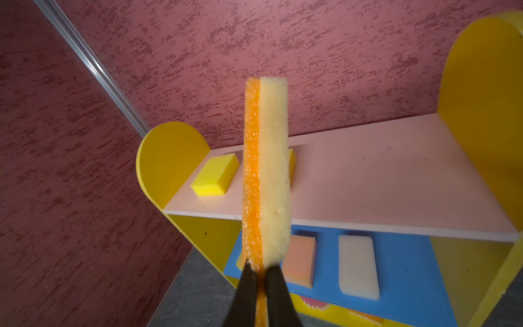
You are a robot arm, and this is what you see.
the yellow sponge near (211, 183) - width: 10.0 centimetres.
